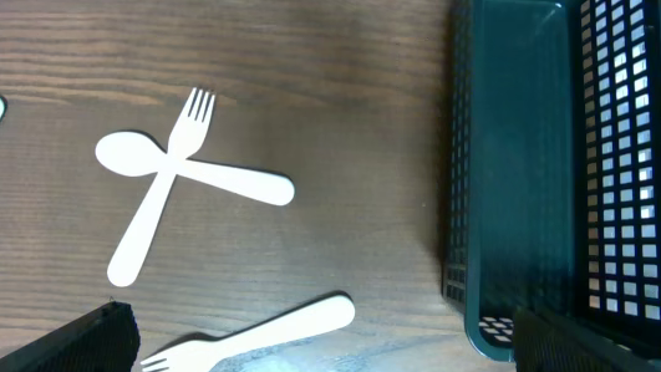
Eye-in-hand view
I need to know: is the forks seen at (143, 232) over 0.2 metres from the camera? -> Yes.
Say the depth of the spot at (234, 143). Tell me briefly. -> Close to 0.32 metres.
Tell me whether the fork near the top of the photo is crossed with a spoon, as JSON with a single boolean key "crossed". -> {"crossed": true}
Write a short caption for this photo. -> White utensils beside a green basket
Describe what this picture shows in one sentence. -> White forks and a white spoon lie on a dark wooden surface beside a dark green basket with grid-patterned sides, with black gripper fingers visible at the bottom corners.
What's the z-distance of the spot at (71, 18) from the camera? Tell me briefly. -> Roughly 0.33 metres.
